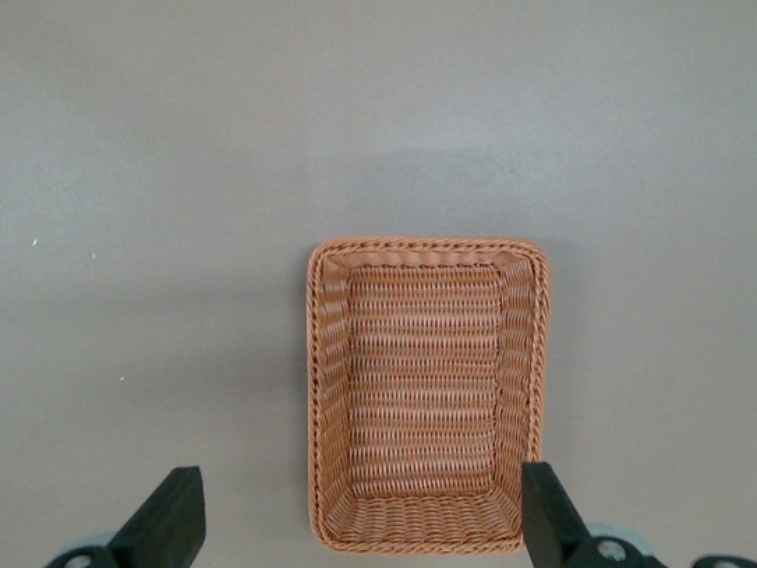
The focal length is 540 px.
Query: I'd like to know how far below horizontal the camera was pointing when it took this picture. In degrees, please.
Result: 82
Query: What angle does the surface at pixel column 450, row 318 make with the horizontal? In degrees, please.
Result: 0
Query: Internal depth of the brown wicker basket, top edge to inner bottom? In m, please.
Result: 0.057
